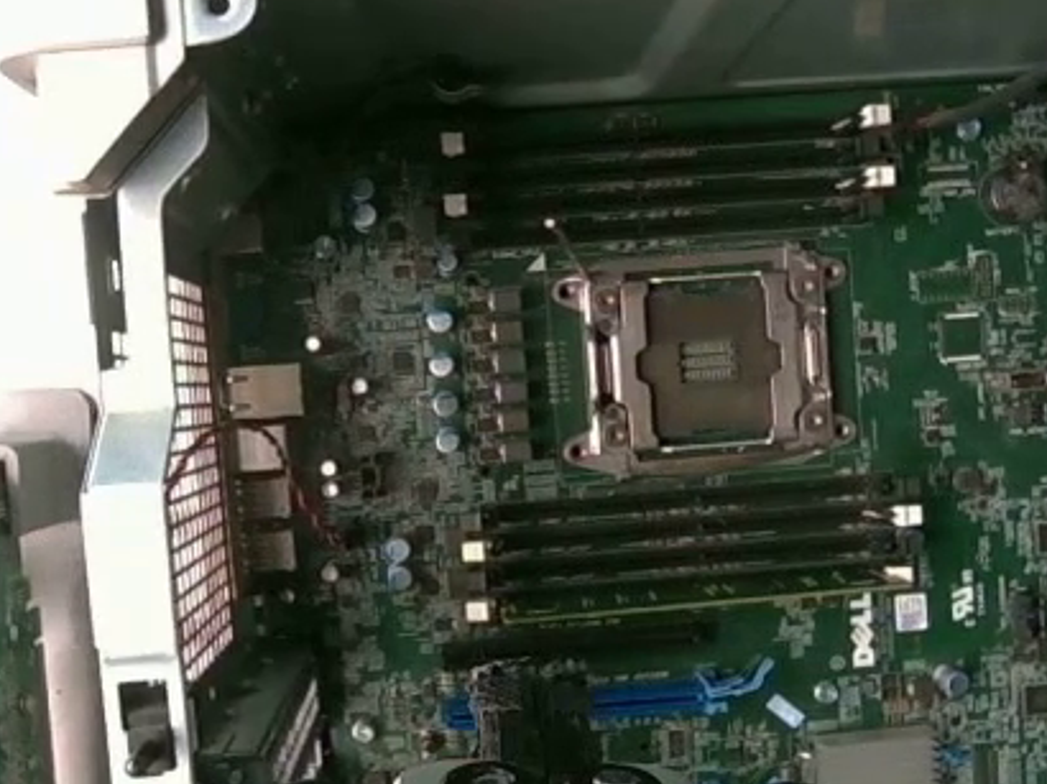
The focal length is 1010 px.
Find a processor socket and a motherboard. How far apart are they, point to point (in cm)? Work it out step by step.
Processor socket: pixel (708, 346), depth ≈ 34.8 cm
Motherboard: pixel (667, 440), depth ≈ 34.8 cm
Offset in the image plane ≈ 3.6 cm
Depth offset = 34.8 - 34.8 = 0.0 cm
Distance = √(offset in the image plane² + depth offset²) = √(3.6² + 0.0²) = 3.6 cm
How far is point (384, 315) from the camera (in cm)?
34.8
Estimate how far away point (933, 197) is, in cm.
35.0
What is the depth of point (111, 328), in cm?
21.6
